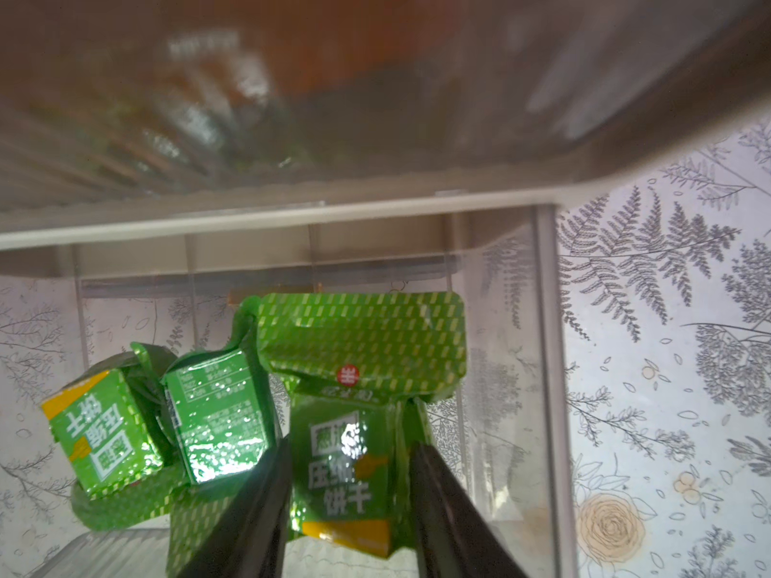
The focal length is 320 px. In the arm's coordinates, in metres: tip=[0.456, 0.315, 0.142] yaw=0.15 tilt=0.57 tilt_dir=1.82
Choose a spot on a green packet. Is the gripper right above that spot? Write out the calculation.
Green packet: pixel (342, 490)
Going straight down, the gripper lands at: (348, 468)
Error right in the picture ≈ -0.002 m
Error up in the picture ≈ -0.004 m
Picture right, in the arm's axes = (cos(yaw), sin(yaw)) = (cos(0.15), sin(0.15)) = (0.989, 0.149)
Picture up, in the arm's axes = (-sin(yaw), cos(yaw)) = (-0.149, 0.989)
Move = error right · picture right + error up · picture up = -0.002 · (0.989, 0.149) + (-0.004) · (-0.149, 0.989) = (-0.001, -0.004) m
New position = tip + move = (0.456, 0.315) + (-0.001, -0.004) = (0.455, 0.311) m
Distance to move = √((-0.001)² + (-0.004)²) = 0.004 m
Lined up (within 0.02 m)? 0.004 < 0.02, so yes
